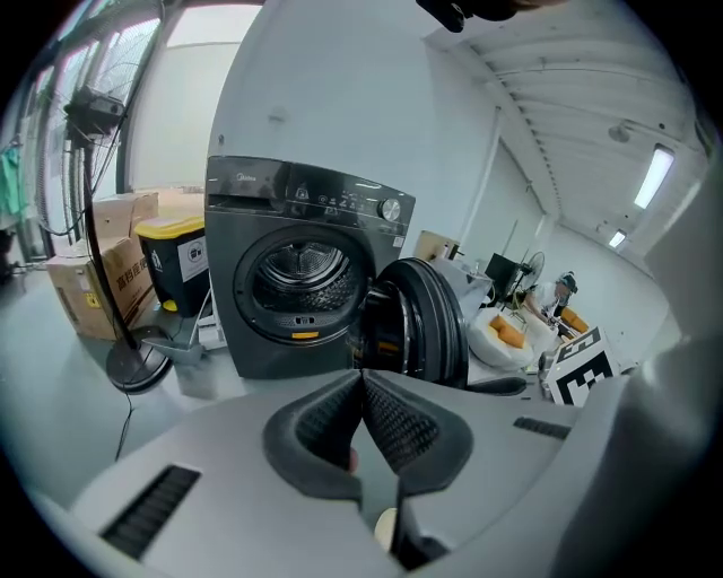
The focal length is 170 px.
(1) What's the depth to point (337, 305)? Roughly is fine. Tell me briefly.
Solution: Maybe 73 centimetres.
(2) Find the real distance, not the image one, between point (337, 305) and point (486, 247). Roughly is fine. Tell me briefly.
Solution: ~295 centimetres
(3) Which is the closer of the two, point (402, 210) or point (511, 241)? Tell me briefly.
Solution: Pretty sure it's point (402, 210).
